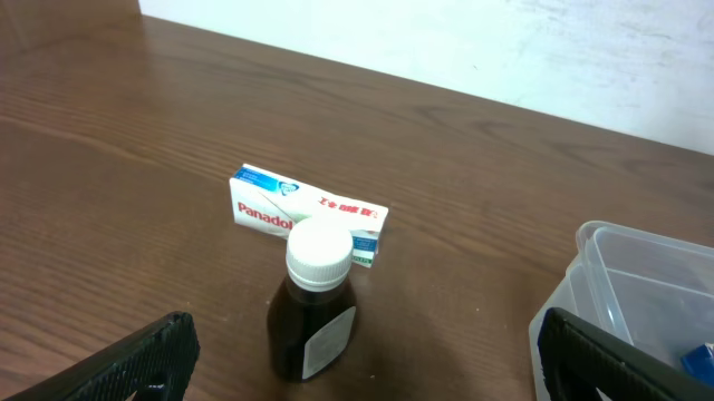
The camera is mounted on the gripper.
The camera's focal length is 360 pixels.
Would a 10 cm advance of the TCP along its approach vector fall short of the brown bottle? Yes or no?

no

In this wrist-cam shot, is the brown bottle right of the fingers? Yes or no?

no

